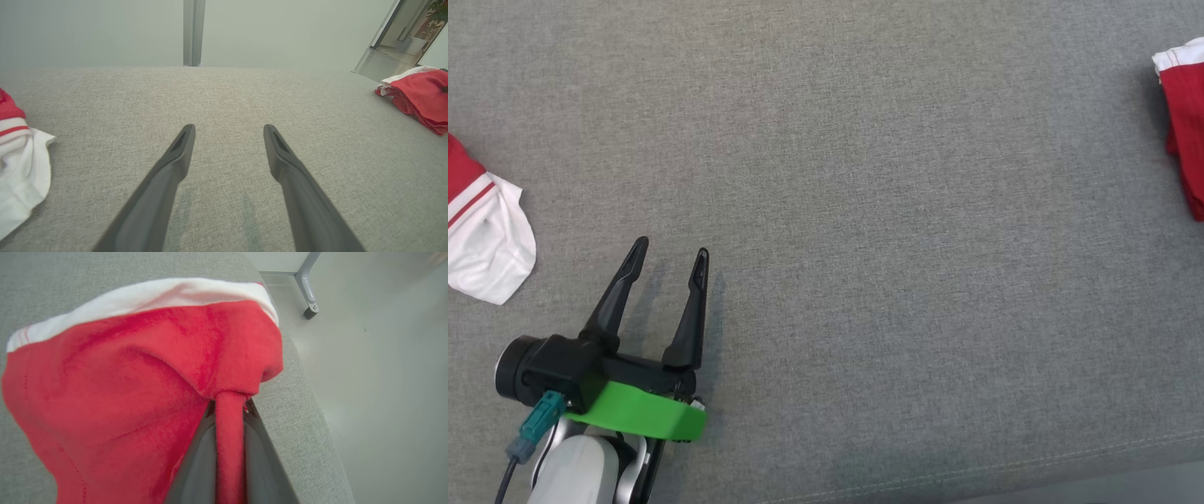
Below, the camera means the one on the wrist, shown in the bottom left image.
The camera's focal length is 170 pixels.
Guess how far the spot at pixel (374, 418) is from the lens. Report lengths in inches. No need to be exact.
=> 20
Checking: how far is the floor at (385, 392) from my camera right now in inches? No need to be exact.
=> 21
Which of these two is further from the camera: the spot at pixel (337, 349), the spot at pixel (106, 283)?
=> spot at pixel (337, 349)
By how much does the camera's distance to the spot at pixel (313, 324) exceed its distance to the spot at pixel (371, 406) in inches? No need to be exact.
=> 4
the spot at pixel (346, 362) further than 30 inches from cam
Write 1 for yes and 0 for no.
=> 0
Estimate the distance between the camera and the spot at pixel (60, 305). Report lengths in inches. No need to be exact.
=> 6
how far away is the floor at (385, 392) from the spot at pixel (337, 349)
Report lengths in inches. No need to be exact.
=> 8
